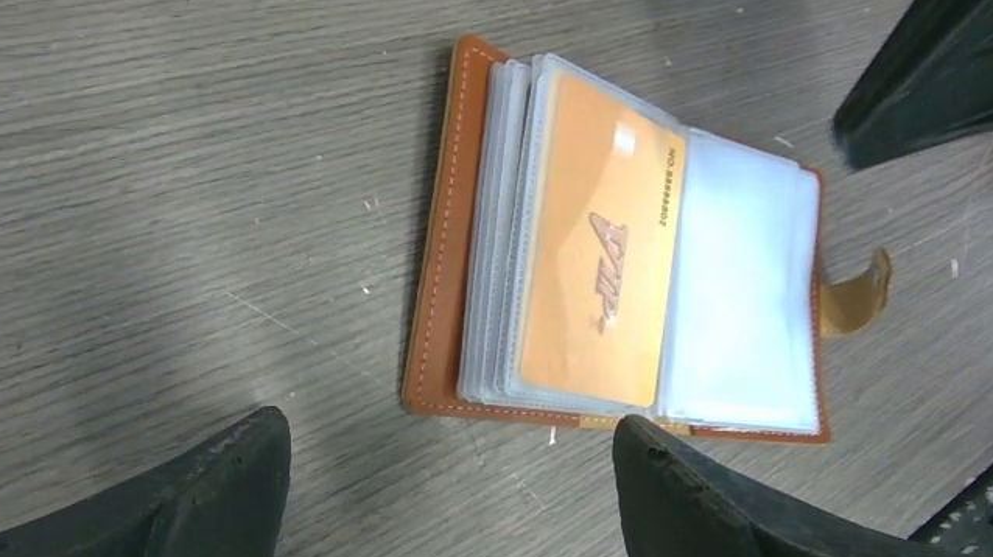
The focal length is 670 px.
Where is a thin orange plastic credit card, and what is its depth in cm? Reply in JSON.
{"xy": [604, 217], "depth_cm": 19.1}
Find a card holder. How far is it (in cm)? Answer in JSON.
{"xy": [449, 388], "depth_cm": 18.2}
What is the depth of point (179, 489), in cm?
9.6
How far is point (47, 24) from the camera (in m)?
0.145
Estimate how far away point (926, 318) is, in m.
0.295
